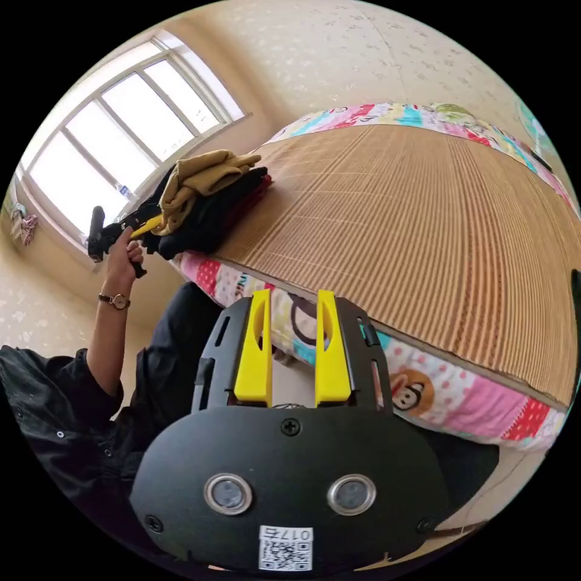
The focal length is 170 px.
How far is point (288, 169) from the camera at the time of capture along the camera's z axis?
47.0cm

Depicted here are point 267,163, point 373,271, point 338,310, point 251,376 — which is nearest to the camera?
point 251,376

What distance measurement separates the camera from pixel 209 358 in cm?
7.1

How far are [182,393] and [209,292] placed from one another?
0.762 ft

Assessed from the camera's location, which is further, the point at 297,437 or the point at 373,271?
the point at 373,271

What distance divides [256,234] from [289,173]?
278 mm

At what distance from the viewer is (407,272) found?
0.588 feet

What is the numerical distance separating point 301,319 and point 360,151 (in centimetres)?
51.0

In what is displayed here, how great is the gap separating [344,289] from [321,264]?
55 millimetres

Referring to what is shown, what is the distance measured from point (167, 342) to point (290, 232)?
0.36 m

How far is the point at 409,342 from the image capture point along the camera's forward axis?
14.7cm

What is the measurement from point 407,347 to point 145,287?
1661 mm

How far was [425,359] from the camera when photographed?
5.25 inches

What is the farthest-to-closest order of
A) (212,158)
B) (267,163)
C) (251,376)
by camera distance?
(267,163) > (212,158) > (251,376)

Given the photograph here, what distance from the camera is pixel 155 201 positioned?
0.41 meters

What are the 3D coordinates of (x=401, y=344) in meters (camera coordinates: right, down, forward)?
(0.115, 0.051, 0.151)

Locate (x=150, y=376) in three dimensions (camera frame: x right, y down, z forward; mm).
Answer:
(-302, 174, 264)

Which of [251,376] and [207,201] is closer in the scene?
[251,376]

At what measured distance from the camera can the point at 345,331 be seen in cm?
8.4

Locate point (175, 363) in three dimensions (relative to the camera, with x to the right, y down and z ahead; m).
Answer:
(-0.250, 0.146, 0.300)

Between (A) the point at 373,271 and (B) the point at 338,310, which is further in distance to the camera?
(A) the point at 373,271

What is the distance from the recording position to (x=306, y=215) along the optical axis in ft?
0.99

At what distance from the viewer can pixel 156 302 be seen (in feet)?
3.98
